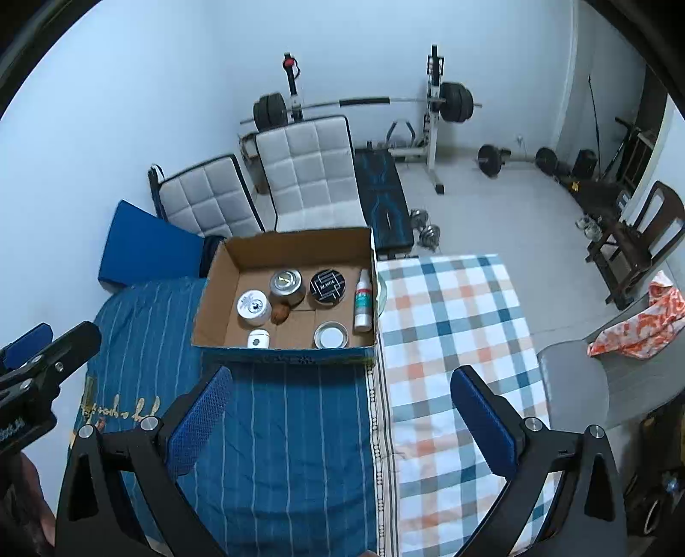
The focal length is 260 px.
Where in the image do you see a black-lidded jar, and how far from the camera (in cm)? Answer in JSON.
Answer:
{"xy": [328, 286], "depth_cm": 51.4}

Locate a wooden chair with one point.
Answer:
(634, 244)

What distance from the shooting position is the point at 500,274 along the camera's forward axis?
514 mm

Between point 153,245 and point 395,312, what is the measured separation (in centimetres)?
82.1

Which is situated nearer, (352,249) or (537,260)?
(352,249)

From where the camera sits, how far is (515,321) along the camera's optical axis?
17.87 inches

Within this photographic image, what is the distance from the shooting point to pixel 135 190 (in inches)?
27.81

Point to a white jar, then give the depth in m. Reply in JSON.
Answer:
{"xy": [254, 307], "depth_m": 0.498}

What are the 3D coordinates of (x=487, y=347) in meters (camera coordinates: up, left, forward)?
(-0.108, -0.282, 0.436)

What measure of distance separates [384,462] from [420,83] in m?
2.15

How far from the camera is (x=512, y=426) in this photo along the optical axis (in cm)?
6.3

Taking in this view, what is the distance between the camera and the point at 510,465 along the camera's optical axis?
0.05m

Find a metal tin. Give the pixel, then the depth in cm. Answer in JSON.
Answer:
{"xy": [288, 283], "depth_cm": 50.7}

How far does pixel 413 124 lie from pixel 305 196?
4.304 ft

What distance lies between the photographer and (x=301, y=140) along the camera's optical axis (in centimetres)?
91.3

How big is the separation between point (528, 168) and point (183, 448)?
2952mm

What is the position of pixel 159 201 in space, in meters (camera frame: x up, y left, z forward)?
(0.355, 0.717, 0.824)

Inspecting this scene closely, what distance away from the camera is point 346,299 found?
0.53 m

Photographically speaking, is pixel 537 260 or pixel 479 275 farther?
pixel 537 260

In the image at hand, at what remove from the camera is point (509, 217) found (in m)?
1.55

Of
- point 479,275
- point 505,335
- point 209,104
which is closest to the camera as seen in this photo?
point 505,335

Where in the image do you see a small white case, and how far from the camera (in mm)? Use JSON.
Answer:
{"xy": [258, 339], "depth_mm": 475}

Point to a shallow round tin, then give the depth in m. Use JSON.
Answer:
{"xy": [331, 335], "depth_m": 0.464}
